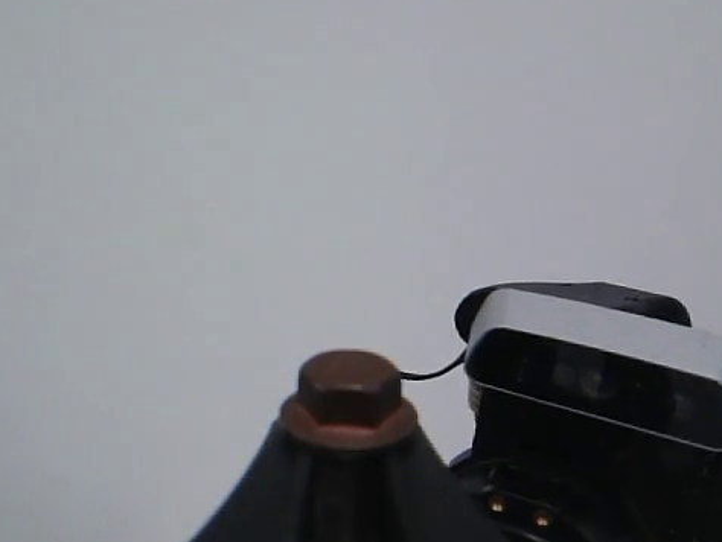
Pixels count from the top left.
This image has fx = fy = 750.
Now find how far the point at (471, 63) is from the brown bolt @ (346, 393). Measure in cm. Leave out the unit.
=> 59.7
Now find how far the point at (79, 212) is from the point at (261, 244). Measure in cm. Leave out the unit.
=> 18.4
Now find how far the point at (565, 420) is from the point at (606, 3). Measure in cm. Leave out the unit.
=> 51.4
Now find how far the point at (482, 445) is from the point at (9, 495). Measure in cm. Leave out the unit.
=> 74.7
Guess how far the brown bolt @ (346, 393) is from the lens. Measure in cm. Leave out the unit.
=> 10.7
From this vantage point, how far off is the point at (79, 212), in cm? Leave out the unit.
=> 73.5
